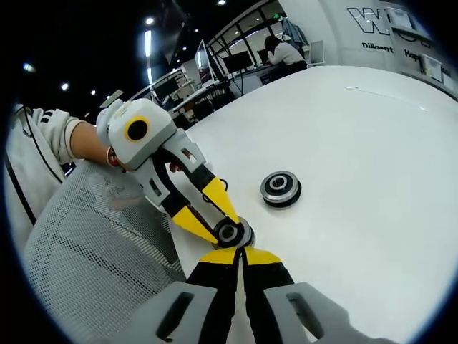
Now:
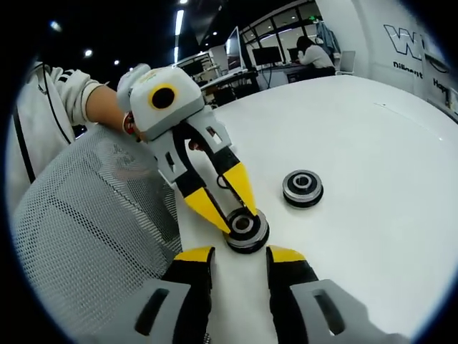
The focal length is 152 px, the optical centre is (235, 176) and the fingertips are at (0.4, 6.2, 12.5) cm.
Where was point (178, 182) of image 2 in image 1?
[164, 204]
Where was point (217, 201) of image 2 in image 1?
[203, 216]
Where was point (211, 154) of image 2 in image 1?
[189, 174]
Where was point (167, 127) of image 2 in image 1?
[146, 155]
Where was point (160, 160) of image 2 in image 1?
[145, 186]
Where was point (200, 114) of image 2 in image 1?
[173, 138]
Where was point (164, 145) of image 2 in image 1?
[146, 173]
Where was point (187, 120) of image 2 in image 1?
[163, 146]
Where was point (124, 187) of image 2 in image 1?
[120, 216]
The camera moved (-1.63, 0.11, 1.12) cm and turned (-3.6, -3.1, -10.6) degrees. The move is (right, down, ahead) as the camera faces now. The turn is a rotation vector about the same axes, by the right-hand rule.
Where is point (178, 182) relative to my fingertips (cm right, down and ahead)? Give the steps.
Same point in image 1: (164, 204)
Lens distortion: small
Without the rotation = (164, 204) rotated by (3.6, 3.1, 10.6) degrees = (171, 181)
Disparity in x = 171 - 178 = -7 px, too small to triangulate
Depth by eye ≈ 13.5 cm
Right of the camera ≈ -5.3 cm
Down from the camera ≈ 0.6 cm
From the fingertips = (right, down, depth) - fingertips = (-5.3, 0.6, 13.5) - (0.4, 6.2, 12.5) = (-5.7, -5.6, 1.0) cm
Between the fingers? no
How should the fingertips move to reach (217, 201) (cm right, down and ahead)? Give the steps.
Same point in image 1: (203, 216)
Lens distortion: too large to triangulate
Depth by eye ≈ 19.0 cm
Right of the camera = (x - centre x) · depth / focal length = (217 - 235) · 19.0 / 152 = -2.2 cm
Down from the camera = (y - centre y) · depth / focal length = (201 - 176) · 19.0 / 152 = 3.1 cm
From the fingertips = (right, down, depth) - fingertips = (-2.2, 3.1, 19.0) - (0.4, 6.2, 12.5) = (-2.6, -3.1, 6.5) cm
Between the fingers? no
